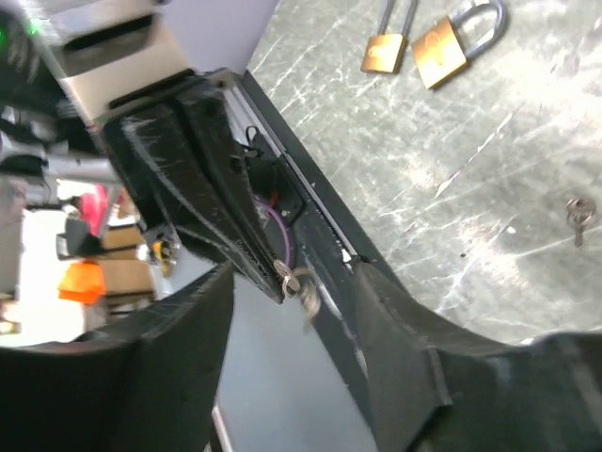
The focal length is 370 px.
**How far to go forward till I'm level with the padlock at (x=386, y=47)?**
~0.406 m

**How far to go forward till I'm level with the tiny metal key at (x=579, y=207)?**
~0.138 m

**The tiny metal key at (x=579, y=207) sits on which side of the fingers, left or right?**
Right

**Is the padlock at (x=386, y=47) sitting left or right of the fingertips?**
Right

